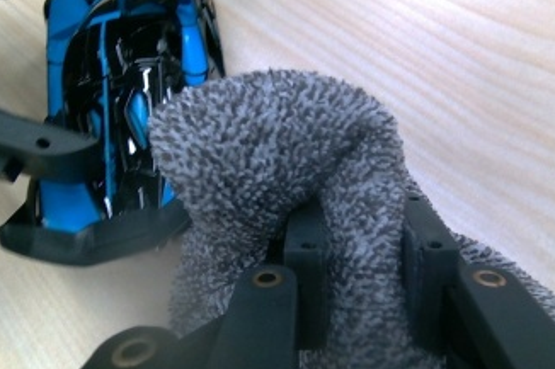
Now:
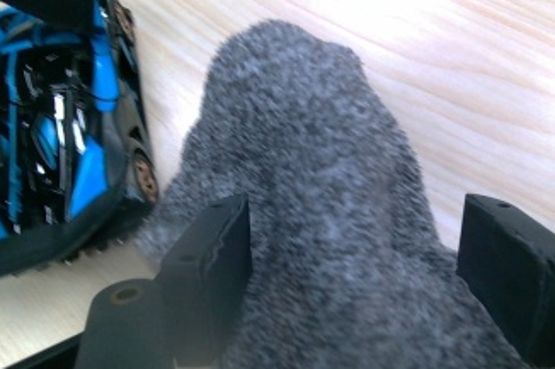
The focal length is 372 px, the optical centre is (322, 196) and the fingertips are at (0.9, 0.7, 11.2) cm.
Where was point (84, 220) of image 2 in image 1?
[180, 207]
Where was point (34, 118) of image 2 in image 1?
[128, 93]
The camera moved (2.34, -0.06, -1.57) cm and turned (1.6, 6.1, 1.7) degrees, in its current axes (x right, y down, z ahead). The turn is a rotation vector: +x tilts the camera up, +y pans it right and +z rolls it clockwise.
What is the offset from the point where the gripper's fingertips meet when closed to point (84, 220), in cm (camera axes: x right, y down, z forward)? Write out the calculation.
Match in image 1: (180, 207)
Lens distortion: small
Without the rotation = (180, 207) rotated by (-1.6, -6.1, -1.7) degrees = (133, 223)
Parallax in x = 133 - 84 = 49 px
Pixels from centre = 133 - 322 = -189 px
Depth = (focal length * move right - pixels from centre * move ahead) / parallax = (372 * 2.34 - (-189) * (-1.57)) / 49 = (870.48 - 296.73) / 49 = 573.75 / 49 = 11.7 cm
Right of the camera = (x - centre x) * depth / focal length = (84 - 322) * 11.7 / 372 = -7.5 cm
Down from the camera = (y - centre y) * depth / focal length = (220 - 196) * 11.7 / 372 = 0.8 cm
Offset = (right, down, depth) - fingertips = (-7.5, 0.8, 11.7) - (0.9, 0.7, 11.2) = (-8.4, 0.1, 0.5) cm
Is that point where the fingertips would close? no
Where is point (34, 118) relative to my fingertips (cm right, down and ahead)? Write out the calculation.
Match in image 1: (128, 93)
Lens distortion: small
Without the rotation = (128, 93) rotated by (-1.6, -6.1, -1.7) degrees = (73, 105)
Parallax in x = 73 - 34 = 39 px
Pixels from centre = 73 - 322 = -249 px
Depth = (focal length * move right - pixels from centre * move ahead) / parallax = (372 * 2.34 - (-249) * (-1.57)) / 39 = (870.48 - 390.93) / 39 = 479.55 / 39 = 12.3 cm
Right of the camera ≈ -9.7 cm
Down from the camera ≈ -2.6 cm
Offset = (right, down, depth) - fingertips = (-9.7, -2.6, 12.3) - (0.9, 0.7, 11.2) = (-10.6, -3.3, 1.1) cm
Is that point where the fingertips would close? no
